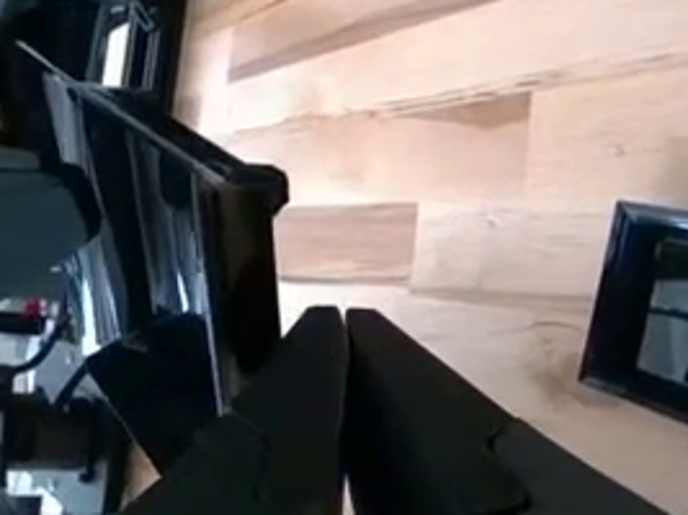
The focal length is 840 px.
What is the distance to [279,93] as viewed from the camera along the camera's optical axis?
53.2 centimetres

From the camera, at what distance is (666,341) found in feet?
0.92

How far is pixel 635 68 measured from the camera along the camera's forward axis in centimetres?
31.3

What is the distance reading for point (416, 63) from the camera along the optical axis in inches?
16.56

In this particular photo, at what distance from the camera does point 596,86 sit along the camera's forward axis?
12.83 inches

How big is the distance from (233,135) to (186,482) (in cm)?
53.4

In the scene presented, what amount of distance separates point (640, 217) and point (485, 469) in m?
0.24

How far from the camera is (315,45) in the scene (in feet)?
1.65

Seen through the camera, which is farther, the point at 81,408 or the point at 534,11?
the point at 81,408

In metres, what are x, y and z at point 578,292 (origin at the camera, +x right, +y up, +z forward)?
(0.087, -0.013, 0.322)

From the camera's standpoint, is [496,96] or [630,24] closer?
[630,24]

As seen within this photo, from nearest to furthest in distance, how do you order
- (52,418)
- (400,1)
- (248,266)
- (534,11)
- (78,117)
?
(248,266), (78,117), (534,11), (400,1), (52,418)

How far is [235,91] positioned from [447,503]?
547mm

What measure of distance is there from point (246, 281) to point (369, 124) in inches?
13.68

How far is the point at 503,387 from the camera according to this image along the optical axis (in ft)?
1.14

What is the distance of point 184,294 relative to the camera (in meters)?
0.14

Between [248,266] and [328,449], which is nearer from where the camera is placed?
[328,449]

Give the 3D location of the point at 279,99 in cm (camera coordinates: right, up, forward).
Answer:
(-4.2, 10.2, 53.1)

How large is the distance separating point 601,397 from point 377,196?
16.7cm

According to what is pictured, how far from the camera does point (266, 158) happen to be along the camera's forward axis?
53.7 centimetres

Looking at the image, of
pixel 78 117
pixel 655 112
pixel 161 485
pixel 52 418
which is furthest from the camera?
pixel 52 418

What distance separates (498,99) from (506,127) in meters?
0.01

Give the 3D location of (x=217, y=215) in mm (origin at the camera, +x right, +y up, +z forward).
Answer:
(-16, 5, 104)
